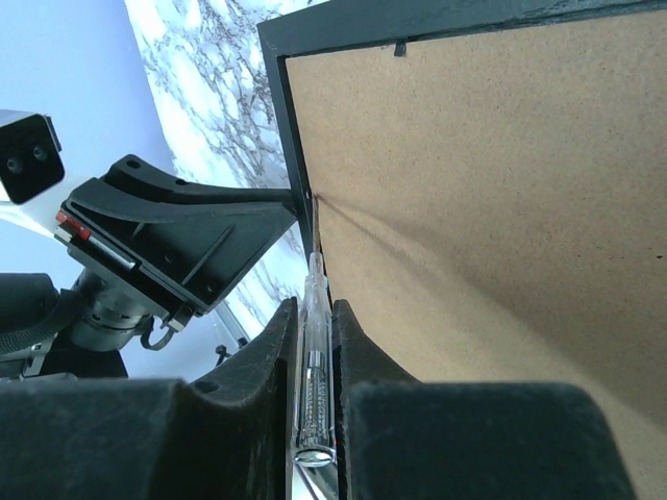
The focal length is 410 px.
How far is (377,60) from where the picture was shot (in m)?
0.140

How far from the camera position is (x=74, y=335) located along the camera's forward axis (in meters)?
0.283

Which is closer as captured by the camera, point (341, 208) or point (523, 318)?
point (523, 318)

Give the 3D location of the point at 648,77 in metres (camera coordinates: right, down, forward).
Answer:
(0.061, -0.034, 0.078)

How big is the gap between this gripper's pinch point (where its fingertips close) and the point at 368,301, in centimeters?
6.9

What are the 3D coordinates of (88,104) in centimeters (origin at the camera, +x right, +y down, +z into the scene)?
(-33.3, -19.8, 54.0)

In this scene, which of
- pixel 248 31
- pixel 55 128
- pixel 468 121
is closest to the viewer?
pixel 468 121

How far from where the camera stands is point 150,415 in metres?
0.033

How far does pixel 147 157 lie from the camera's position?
0.613 m

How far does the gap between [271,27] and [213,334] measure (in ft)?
2.551

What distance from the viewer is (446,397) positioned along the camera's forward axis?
0.108 ft

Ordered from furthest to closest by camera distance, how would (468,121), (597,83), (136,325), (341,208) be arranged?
(136,325)
(341,208)
(468,121)
(597,83)

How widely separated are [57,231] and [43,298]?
65 mm

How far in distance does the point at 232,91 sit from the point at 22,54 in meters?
0.376

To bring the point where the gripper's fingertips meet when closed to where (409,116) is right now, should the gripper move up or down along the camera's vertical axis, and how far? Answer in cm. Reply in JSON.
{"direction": "up", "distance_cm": 6.6}

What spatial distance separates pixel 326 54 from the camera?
0.162m

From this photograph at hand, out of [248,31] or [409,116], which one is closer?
[409,116]

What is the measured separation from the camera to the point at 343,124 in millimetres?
171

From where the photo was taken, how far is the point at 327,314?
13.1 cm

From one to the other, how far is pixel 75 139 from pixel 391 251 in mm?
555

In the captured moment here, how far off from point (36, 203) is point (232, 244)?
0.375 ft

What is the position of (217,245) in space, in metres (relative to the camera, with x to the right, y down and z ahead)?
(-0.068, -0.004, 0.234)

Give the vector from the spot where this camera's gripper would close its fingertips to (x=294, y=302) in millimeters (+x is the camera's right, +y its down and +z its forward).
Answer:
(-9, -3, -10)

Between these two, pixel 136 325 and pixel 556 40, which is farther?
pixel 136 325

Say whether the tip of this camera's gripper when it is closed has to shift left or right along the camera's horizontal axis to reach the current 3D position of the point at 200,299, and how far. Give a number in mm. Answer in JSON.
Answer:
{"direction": "left", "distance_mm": 75}

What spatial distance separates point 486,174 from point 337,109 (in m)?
0.077

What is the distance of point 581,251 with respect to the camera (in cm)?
10.4
